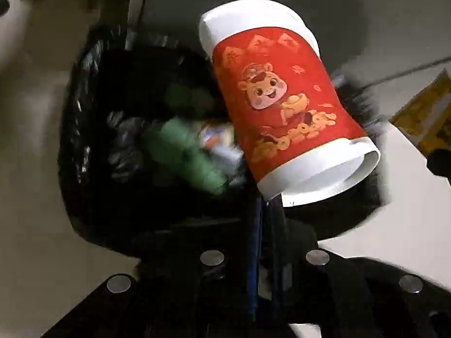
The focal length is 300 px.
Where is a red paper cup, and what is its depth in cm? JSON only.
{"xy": [305, 150], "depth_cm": 9.9}
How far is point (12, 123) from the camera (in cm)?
49.0
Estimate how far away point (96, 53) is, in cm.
24.3
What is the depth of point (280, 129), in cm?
10.3
